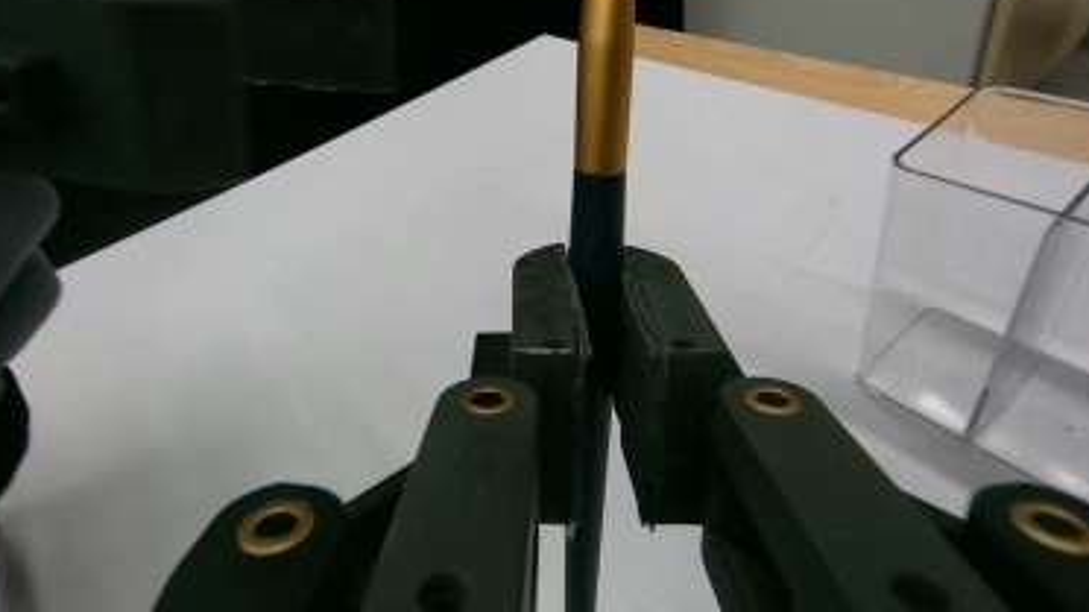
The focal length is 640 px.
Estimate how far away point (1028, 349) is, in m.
0.181
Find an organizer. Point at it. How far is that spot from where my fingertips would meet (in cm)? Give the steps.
Where the fingertips would meet: pixel (584, 297), depth ≈ 11.2 cm
Organizer: pixel (1011, 311), depth ≈ 17.9 cm
Ahead = object depth - fingertip depth = 17.9 - 11.2 = 6.7 cm
Right of the fingertips ≈ 12.7 cm
Down from the fingertips ≈ 0.8 cm
Total distance = √(ahead² + right² + down²) = √(6.7² + 12.7² + 0.8²) = 14.4 cm
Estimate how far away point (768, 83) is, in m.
0.491
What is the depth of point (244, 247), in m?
0.414
